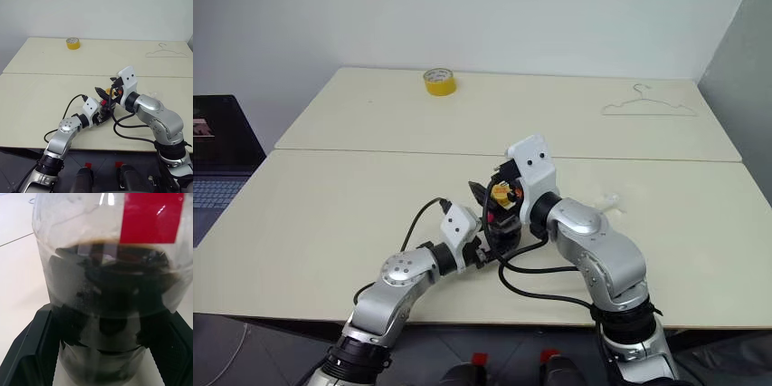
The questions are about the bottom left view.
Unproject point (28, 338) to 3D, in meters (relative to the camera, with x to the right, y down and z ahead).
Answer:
(-0.027, 0.019, 0.061)

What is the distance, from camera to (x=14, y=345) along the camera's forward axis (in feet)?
0.196

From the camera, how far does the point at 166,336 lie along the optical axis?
7.1cm

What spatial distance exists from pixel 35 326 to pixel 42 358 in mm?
13

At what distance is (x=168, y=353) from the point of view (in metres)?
0.069

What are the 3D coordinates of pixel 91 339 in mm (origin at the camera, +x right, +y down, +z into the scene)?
(-2, 21, 66)

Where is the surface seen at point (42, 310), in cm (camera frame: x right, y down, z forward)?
(-2.6, 1.0, 7.4)

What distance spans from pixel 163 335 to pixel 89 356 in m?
0.035

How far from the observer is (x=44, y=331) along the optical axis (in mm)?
63

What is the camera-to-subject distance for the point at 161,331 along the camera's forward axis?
0.073 metres

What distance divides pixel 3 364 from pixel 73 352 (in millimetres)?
31

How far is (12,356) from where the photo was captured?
0.186 feet

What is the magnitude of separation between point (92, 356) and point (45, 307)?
32mm

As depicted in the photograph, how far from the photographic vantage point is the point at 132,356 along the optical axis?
0.079 metres

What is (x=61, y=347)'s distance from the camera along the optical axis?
0.082 metres

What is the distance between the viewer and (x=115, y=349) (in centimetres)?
6.9
